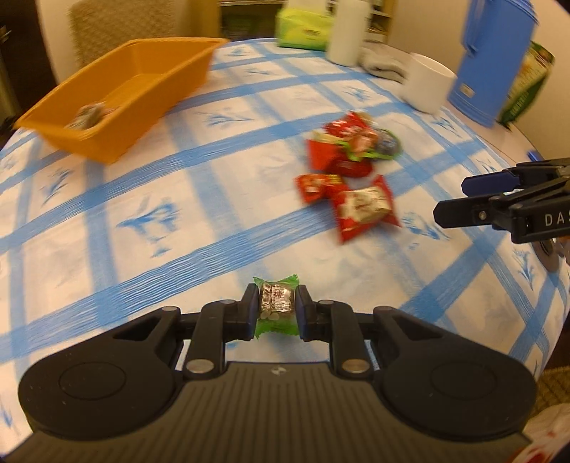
Seen from the camera, the tablecloth at (149, 228) lies at a depth of 20.7 cm.
In terms of distance to the camera, between the white mug at (426, 83) and the large red packet at (363, 208) the larger belongs to the white mug.
Between the green-wrapped candy at (276, 301) and the white bottle at (345, 32), the one more in the foreground is the green-wrapped candy.
Between the point at (487, 334) and the point at (108, 37), the one closer to the camera is the point at (487, 334).
As for the point at (464, 36) and the point at (386, 228), the farther away is the point at (464, 36).
In this image, the depth of the point at (370, 170) is roughly 24.4 cm.
In camera coordinates, the point at (487, 281) has a depth of 20.1 cm.
The distance of the tablecloth at (149, 228) from the white bottle at (345, 32) is about 47.1 cm.
